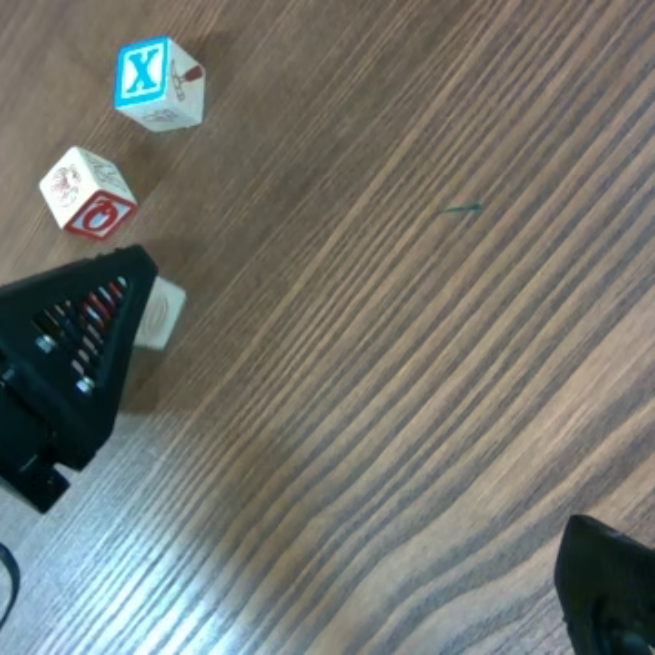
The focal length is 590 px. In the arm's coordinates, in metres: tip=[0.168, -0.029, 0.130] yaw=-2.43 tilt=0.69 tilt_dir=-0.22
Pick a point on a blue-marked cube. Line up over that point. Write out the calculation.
Blue-marked cube: at (159, 97)
Spot straight below the gripper: (440, 458)
Offset right in the image ≈ -0.113 m
Offset up in the image ≈ 0.153 m
Image right, in the arm's axes = (cos(yaw), sin(yaw)) = (cos(-2.43), sin(-2.43)) = (-0.757, -0.653)
Image up, in the arm's axes = (-sin(yaw), cos(yaw)) = (0.653, -0.757)
Move = offset right × image right + offset up × image up = -0.113 × (-0.757, -0.653) + 0.153 × (0.653, -0.757) = (0.185, -0.042) m
Goal = tip + move = (0.168, -0.029) + (0.185, -0.042) = (0.353, -0.071) m
Length of the move = √(0.185² + (-0.042)²) = 0.190 m
Lined up before moving (within 0.02 m)? 0.190 ≥ 0.02, so no
